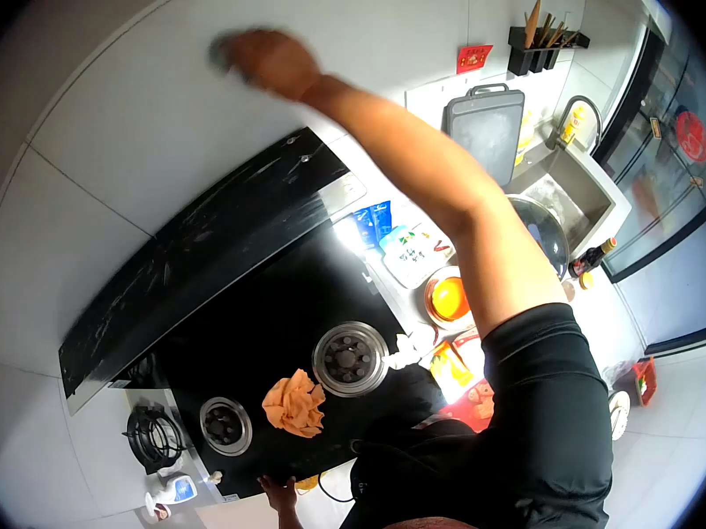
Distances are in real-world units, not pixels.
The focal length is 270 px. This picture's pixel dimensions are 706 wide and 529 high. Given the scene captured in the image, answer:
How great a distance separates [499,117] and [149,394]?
1640 mm

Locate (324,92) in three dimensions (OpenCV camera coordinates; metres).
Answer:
(-0.034, -0.217, 0.289)

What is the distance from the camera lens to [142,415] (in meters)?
0.679

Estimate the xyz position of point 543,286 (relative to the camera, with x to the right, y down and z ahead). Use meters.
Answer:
(0.159, 0.017, 0.184)

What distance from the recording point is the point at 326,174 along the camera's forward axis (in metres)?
0.390

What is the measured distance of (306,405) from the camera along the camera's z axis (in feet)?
2.243

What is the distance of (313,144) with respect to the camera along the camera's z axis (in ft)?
1.372

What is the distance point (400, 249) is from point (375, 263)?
89 mm

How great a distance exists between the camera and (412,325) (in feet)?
2.461

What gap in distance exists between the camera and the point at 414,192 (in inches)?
11.12

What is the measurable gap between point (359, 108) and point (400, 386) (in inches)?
27.91

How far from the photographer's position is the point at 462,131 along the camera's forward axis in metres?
0.646

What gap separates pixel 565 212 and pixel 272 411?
4.732 feet

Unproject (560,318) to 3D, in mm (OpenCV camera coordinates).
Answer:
(174, 43, 174)

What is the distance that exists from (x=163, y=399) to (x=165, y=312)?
2.615 feet

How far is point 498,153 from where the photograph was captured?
736 mm

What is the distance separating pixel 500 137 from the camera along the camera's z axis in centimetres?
69.6
